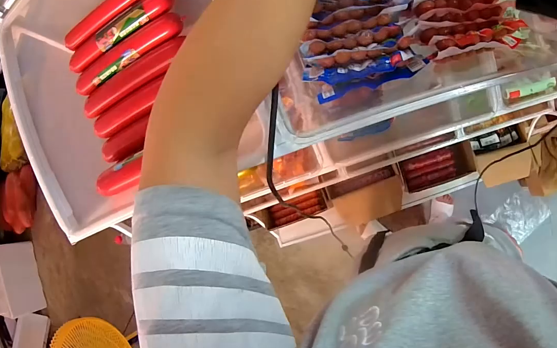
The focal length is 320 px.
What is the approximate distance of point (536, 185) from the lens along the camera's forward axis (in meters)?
0.87

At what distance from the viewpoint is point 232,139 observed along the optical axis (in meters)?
0.19

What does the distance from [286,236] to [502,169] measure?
726mm

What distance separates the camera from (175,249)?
0.16 m

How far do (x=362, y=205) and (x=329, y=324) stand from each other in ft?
2.28

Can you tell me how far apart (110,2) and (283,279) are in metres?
1.36

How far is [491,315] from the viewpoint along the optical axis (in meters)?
0.18

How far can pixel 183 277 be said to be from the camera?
157mm

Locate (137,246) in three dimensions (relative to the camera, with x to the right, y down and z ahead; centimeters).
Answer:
(-8.7, 4.2, 17.4)

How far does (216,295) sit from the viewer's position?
169 mm

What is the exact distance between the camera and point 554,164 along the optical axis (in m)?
0.82

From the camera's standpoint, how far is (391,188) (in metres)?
0.87

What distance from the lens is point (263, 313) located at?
0.640 ft

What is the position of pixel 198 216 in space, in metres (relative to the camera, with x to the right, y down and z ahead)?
(-0.046, 0.023, 0.174)

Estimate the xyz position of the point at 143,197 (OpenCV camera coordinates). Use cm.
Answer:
(-8.0, 1.3, 17.5)

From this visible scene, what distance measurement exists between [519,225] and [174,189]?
1465 mm
